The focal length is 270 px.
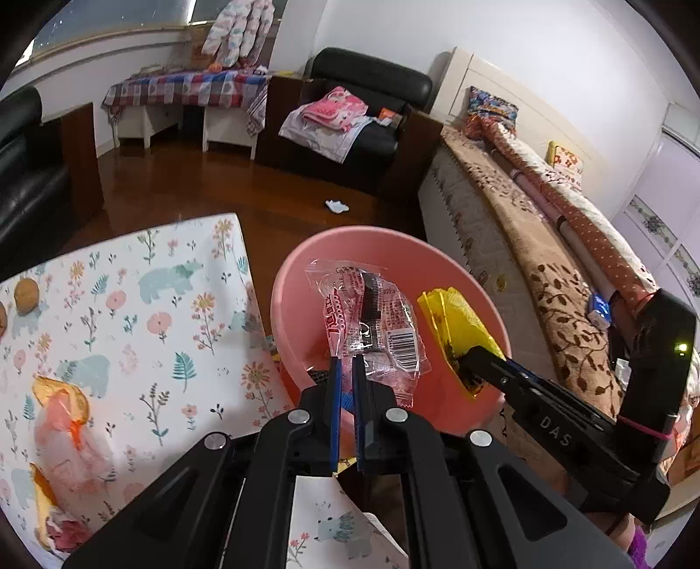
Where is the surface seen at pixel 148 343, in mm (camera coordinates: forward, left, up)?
(169, 158, -37)

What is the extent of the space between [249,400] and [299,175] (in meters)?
1.431

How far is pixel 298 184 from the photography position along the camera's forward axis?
1.314 m

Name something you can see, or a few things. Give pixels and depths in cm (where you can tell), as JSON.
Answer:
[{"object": "floral-cloth table", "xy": [145, 307], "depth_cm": 18.5}, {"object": "yellow wrapper", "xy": [455, 326], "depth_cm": 18.9}, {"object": "bed", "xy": [547, 245], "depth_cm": 51.3}, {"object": "clear red-printed snack wrapper", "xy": [372, 324]}, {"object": "pink bucket", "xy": [289, 280], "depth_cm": 20.8}]

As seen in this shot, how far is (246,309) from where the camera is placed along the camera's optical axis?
21.0 cm

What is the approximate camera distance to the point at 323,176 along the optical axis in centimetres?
135.4

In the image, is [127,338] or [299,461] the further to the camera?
[127,338]

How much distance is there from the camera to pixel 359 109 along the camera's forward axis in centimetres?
122.2

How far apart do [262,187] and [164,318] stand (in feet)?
3.990

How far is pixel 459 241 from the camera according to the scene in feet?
2.649

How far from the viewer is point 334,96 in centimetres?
120.3

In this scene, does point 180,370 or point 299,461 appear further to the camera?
point 180,370

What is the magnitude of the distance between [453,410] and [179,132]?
92.17 inches

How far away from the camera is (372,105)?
134.7 cm

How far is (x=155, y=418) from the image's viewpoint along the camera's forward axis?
0.455 ft

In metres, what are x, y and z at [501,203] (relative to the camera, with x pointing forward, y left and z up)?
(0.628, -0.425, 0.258)

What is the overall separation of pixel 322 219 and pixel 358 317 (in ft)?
3.563

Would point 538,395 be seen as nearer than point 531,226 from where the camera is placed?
Yes
